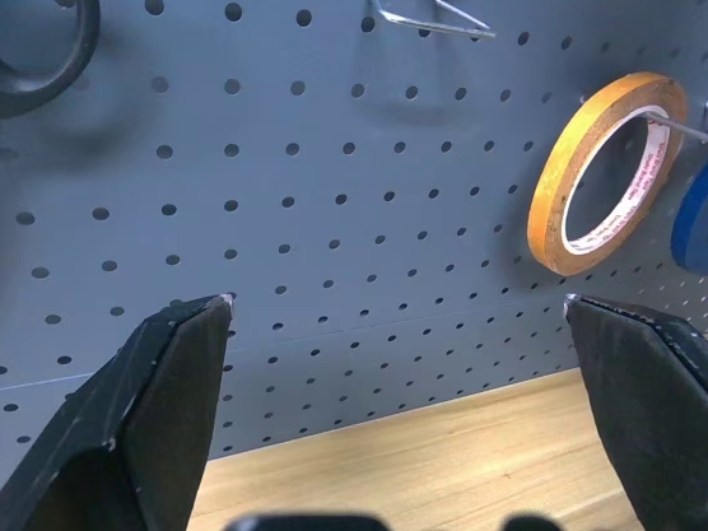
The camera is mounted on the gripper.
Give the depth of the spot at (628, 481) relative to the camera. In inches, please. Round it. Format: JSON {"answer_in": 3}
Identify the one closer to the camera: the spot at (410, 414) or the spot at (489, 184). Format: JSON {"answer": "spot at (489, 184)"}
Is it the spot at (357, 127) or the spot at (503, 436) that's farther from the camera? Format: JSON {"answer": "spot at (503, 436)"}
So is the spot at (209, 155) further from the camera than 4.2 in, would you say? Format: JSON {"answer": true}
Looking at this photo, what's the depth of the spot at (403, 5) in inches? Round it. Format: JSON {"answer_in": 7}
